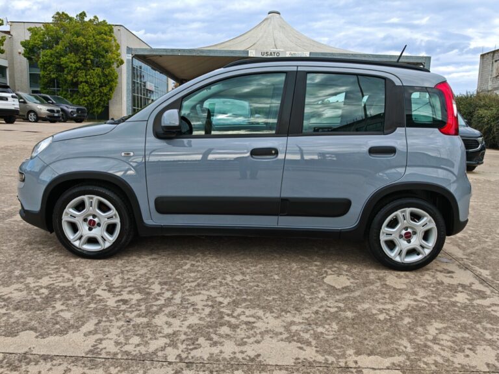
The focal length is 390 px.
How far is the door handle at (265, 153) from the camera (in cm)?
273.2
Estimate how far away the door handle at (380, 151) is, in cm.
273.4
